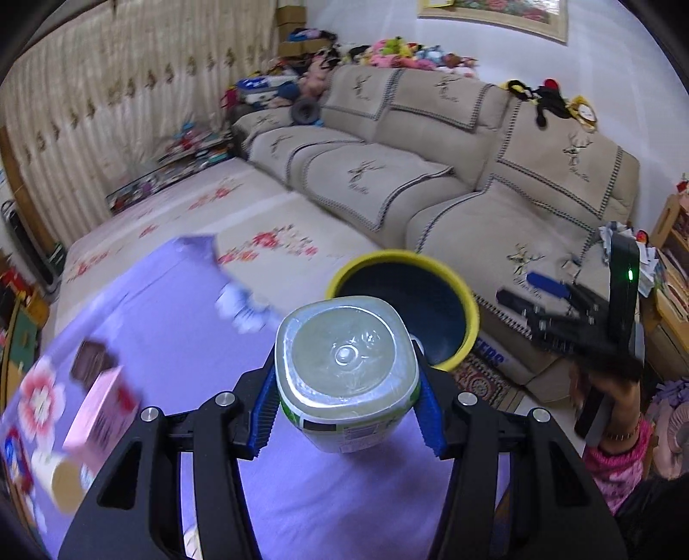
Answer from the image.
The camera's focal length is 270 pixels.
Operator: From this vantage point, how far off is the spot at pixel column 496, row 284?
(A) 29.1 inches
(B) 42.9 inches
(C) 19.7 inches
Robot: A
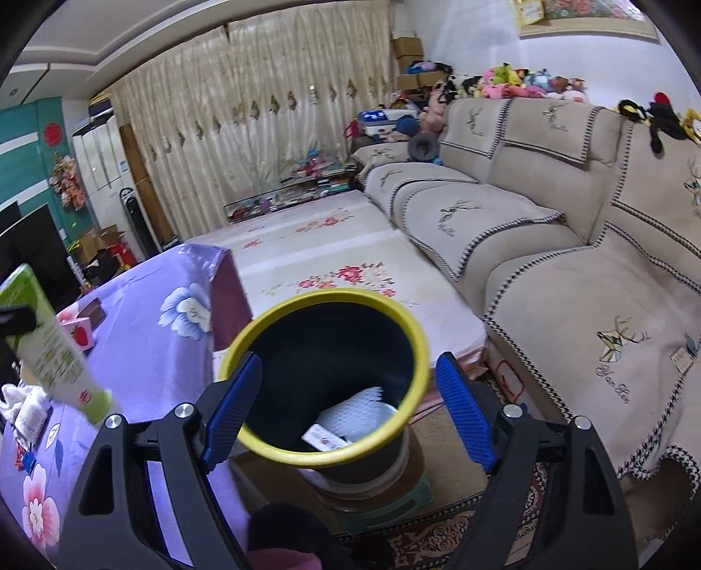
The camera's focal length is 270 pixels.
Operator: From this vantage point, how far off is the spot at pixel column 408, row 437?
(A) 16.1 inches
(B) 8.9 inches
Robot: A
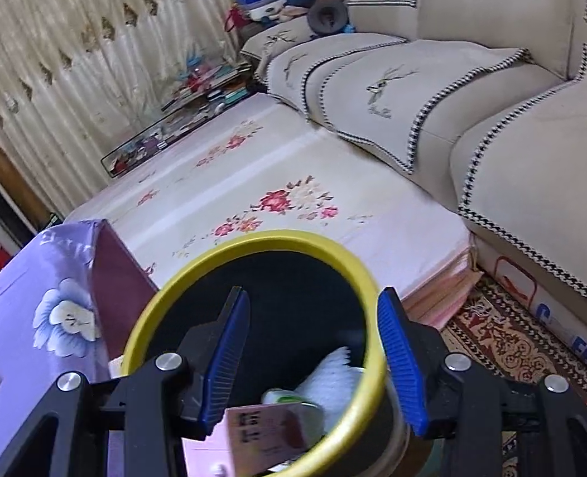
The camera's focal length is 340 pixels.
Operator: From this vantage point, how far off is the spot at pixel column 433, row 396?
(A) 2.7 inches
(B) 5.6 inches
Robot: A
